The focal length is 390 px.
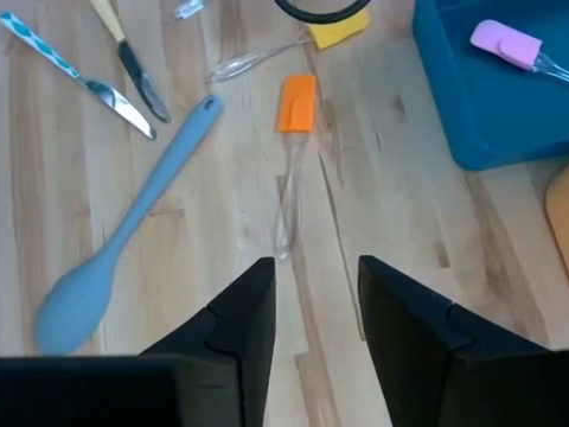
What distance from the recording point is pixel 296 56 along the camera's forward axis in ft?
1.245

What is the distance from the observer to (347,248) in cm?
33.4

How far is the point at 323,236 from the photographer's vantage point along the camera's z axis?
33.8cm

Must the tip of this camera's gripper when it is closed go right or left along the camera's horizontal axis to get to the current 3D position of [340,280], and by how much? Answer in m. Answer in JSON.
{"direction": "right", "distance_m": 0.036}

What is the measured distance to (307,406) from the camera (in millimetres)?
309

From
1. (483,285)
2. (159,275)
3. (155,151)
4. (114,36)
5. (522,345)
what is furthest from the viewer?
(114,36)

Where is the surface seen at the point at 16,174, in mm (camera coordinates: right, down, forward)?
(-264, -38, 377)

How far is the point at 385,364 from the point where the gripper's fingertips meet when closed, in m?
0.030

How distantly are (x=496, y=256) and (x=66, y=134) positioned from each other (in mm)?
415

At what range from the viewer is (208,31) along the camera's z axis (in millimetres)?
395

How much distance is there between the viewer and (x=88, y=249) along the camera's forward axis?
353mm

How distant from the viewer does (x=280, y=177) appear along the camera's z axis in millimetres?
354

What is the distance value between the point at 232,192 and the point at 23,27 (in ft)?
0.966

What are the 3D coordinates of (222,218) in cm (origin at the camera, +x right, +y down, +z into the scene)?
(-5.6, 0.5, 35.0)

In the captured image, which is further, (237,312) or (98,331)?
(98,331)

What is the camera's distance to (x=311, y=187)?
13.73 inches

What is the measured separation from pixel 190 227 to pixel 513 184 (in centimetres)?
28.9

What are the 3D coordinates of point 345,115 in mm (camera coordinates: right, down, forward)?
(57, -92, 361)

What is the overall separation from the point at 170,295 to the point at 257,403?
279 mm

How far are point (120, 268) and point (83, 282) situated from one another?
3.3 centimetres

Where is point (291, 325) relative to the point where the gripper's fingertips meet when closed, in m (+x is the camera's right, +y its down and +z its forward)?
(-0.006, 0.076, 0.215)

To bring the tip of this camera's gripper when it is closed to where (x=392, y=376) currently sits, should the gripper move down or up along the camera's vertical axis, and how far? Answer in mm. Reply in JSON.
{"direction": "down", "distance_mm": 17}

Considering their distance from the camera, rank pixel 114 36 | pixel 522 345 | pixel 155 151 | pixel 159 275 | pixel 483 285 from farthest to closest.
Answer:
pixel 114 36, pixel 155 151, pixel 159 275, pixel 483 285, pixel 522 345

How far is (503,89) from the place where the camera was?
1.156 feet

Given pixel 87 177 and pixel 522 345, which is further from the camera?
pixel 87 177

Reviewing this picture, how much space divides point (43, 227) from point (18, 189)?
0.161 feet

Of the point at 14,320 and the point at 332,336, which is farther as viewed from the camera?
the point at 14,320
